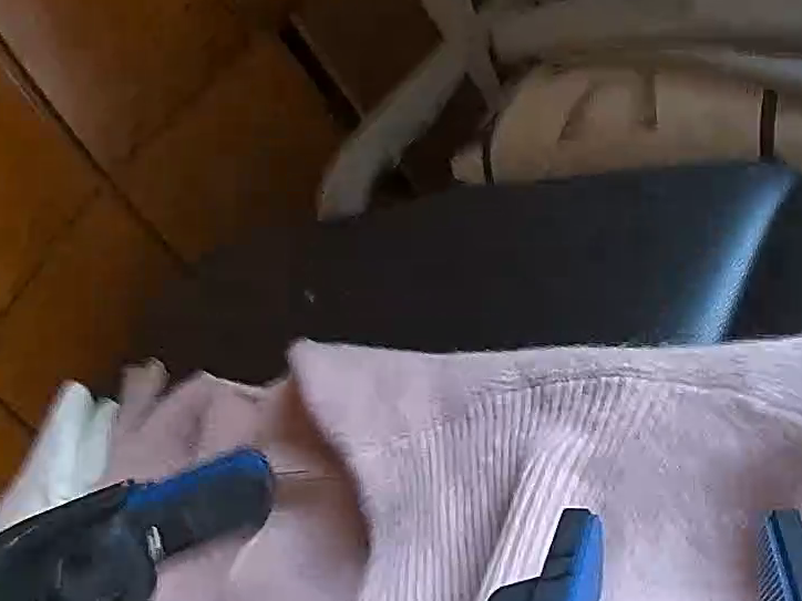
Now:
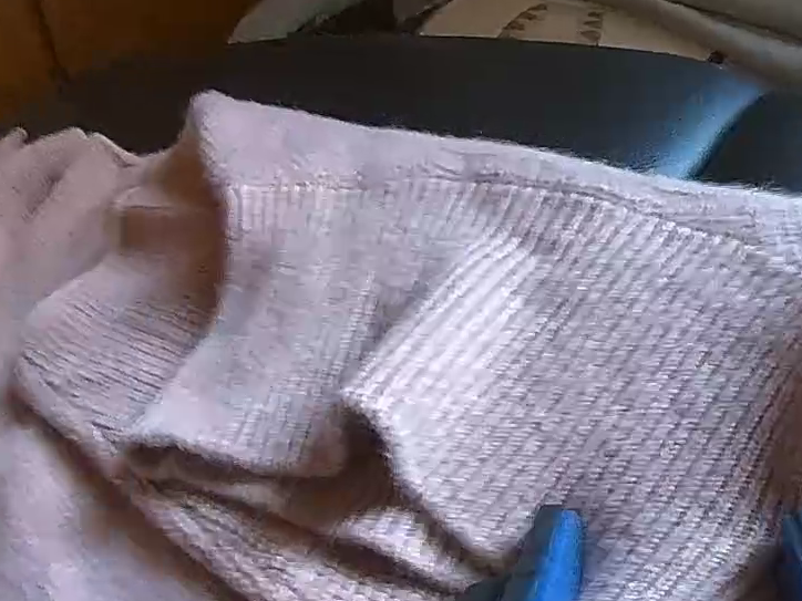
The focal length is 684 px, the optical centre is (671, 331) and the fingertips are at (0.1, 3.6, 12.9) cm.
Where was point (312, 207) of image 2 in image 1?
[420, 451]
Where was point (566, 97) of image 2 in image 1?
[606, 253]
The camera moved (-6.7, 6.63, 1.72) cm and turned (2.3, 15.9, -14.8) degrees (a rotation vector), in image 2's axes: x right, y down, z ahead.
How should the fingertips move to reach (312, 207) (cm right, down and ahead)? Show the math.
Same point in image 1: (420, 451)
Lens distortion: too large to triangulate
Estimated depth ≈ 19.0 cm
Right of the camera ≈ -11.2 cm
Down from the camera ≈ -3.9 cm
From the fingertips = (right, down, depth) - fingertips = (-11.2, -3.9, 19.0) - (0.1, 3.6, 12.9) = (-11.3, -7.5, 6.1) cm
If I closed now, would that point be between the fingertips? no
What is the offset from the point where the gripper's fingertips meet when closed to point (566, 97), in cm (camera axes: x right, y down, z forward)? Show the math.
Same point in image 1: (606, 253)
Lens distortion: too large to triangulate
Estimated depth ≈ 30.7 cm
Right of the camera ≈ -5.0 cm
Down from the camera ≈ -11.1 cm
From the fingertips = (right, down, depth) - fingertips = (-5.0, -11.1, 30.7) - (0.1, 3.6, 12.9) = (-5.1, -14.7, 17.8) cm
If I closed now, would that point be between the fingertips? no
